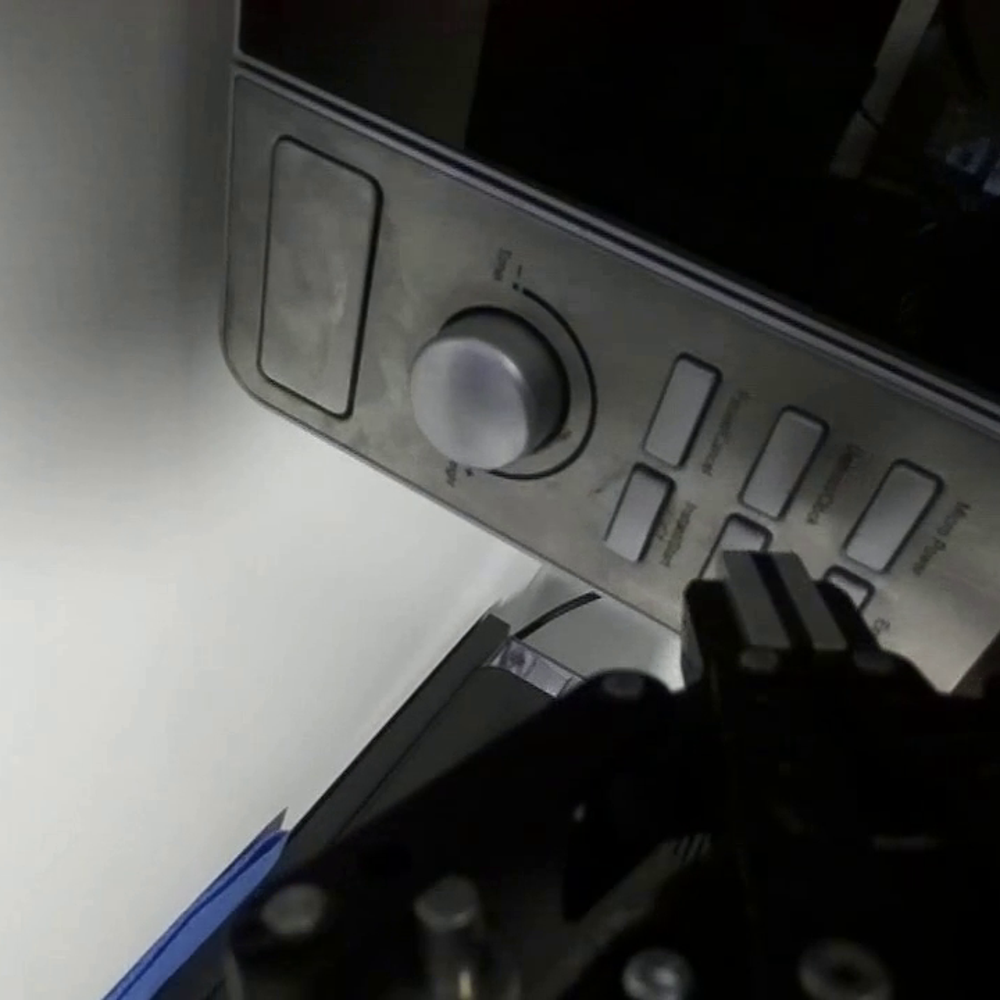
check: width of the round knob at <489, 389> < 70 mm?
yep
How far away from the viewer does the control strip at <563, 297> sit? Report lengths in millimeters. No need to be exact. Number only.
187
How far away from the viewer does the round knob at <489, 389> sit? Report lengths in millimeters. No need to be exact. Number only.
192
